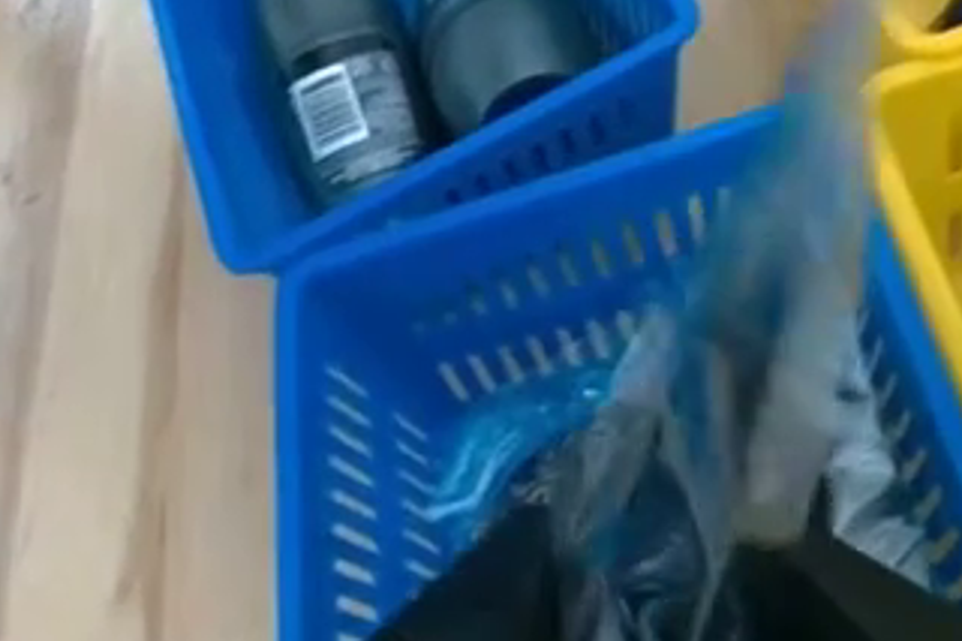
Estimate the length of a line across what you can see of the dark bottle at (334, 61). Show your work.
True size ≈ 3.2 cm
Endpoints: (284, 75), (403, 42)
Size in pixels = sqrt((403 - 284)^2 + (75 - 42)^2) = 123 px
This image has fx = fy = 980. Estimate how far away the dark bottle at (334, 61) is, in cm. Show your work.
Distance = focal length * true size / size in pixels = 980 * 3.2 / 123 = 25.5 cm
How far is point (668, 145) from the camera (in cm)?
18.4
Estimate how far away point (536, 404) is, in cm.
22.5
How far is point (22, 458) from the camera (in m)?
0.272
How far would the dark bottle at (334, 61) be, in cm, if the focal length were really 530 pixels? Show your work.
Distance = focal length * true size / size in pixels = 530 * 3.2 / 123 = 13.8 cm
